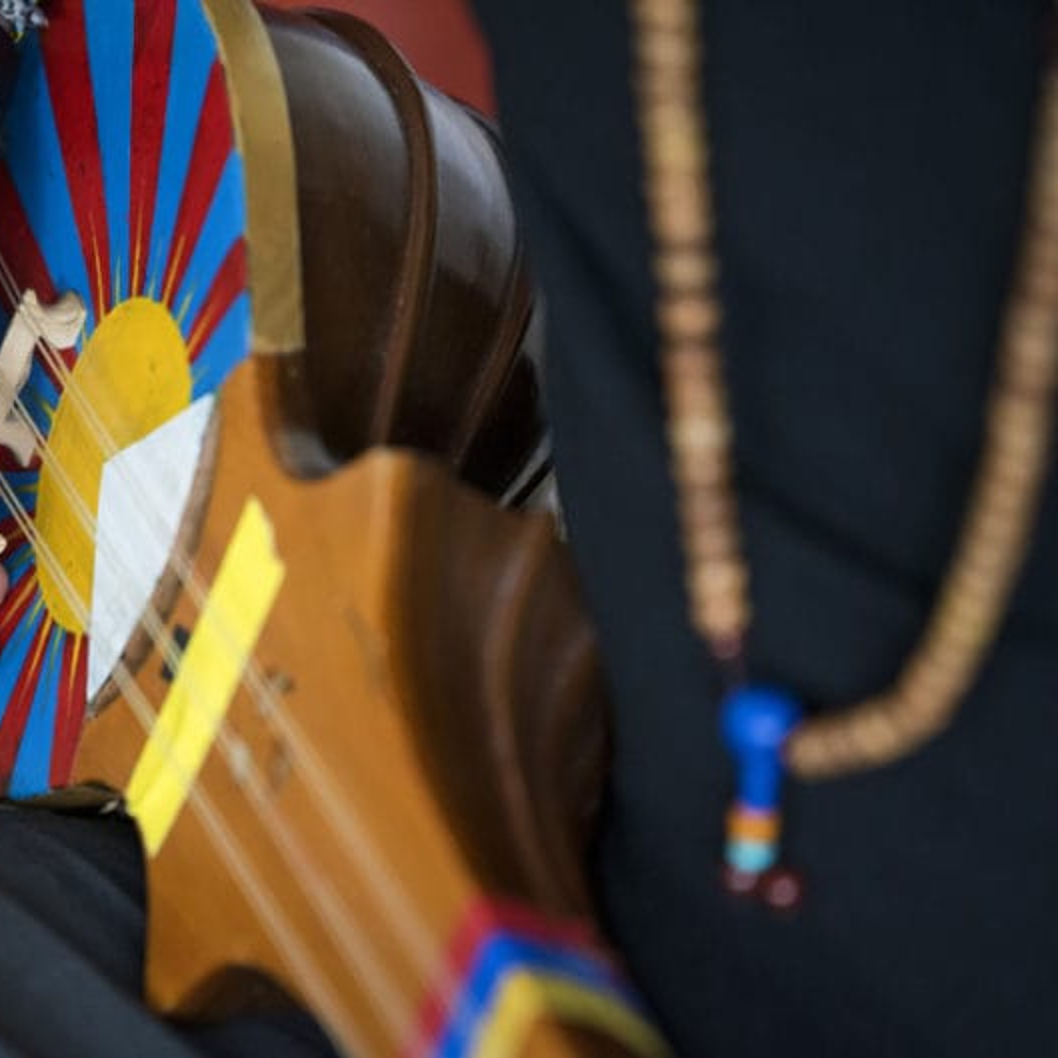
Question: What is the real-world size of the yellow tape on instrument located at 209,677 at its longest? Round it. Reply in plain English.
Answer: Physically, the yellow tape on instrument located at 209,677 is about 9 centimetres in length.

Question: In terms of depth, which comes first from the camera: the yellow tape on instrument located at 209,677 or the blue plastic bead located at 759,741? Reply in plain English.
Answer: Between the yellow tape on instrument located at 209,677 and the blue plastic bead located at 759,741, the one more in the foreground is the blue plastic bead.

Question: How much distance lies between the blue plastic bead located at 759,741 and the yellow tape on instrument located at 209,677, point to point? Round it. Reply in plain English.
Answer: Measured in 3D, the distance from the blue plastic bead located at 759,741 to the yellow tape on instrument located at 209,677 is 15 centimetres.

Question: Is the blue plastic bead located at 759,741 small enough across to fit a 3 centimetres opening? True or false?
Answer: true

